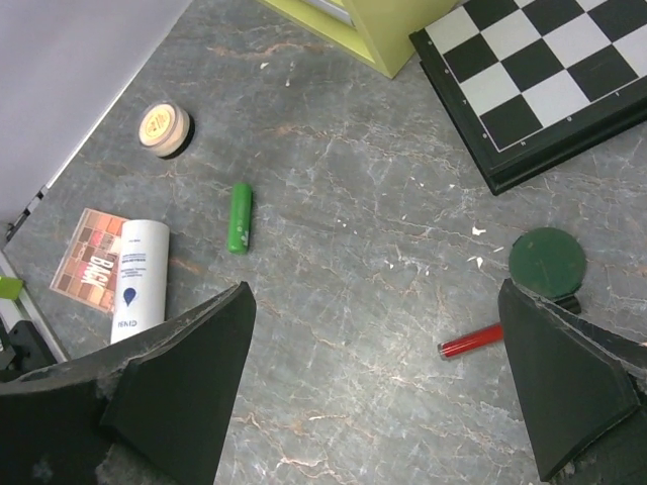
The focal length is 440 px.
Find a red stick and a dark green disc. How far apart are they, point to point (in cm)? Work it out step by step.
Red stick: pixel (490, 333), depth ~ 31.5 cm
Dark green disc: pixel (547, 253), depth ~ 31.9 cm
Difference across the image ~ 7.2 cm
Depth difference = 31.9 - 31.5 = 0.4 cm
Distance = sqrt(difference across the image**2 + depth difference**2) = sqrt(7.2**2 + 0.4**2) = 7.2 cm
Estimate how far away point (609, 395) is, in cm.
7.9
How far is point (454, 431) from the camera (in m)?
0.313
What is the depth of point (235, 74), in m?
0.502
